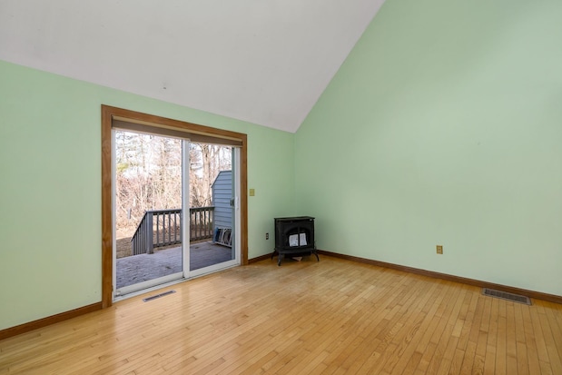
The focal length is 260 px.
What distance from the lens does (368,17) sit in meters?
3.85

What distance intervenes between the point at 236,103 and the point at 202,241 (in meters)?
2.98

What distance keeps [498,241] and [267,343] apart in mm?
2932

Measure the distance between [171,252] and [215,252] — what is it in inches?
32.7

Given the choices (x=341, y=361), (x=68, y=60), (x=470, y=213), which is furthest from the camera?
(x=470, y=213)

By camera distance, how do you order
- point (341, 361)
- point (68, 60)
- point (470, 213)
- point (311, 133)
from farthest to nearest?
point (311, 133) > point (470, 213) > point (68, 60) > point (341, 361)

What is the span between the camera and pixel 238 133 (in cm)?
405

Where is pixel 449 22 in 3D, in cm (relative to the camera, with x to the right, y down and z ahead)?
(218, -214, 330)

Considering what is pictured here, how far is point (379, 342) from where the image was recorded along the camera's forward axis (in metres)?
2.10

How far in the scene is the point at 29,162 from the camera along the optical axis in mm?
2303

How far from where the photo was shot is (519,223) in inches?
115

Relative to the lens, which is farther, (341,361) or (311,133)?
(311,133)

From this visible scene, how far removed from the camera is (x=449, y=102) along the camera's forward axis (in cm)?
334

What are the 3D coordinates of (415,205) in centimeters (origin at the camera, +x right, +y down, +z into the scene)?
(192, 26, 365)

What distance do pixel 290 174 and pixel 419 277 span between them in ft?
8.90

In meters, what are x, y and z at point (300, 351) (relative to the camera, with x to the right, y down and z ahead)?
(0.15, 1.27, 1.99)

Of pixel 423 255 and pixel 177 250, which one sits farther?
pixel 177 250

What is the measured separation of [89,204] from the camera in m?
2.64

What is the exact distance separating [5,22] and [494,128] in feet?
15.9

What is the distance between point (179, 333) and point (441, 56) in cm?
441

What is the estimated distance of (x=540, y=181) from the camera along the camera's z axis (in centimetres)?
281

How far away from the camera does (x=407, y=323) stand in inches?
93.6

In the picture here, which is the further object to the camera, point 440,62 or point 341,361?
point 440,62
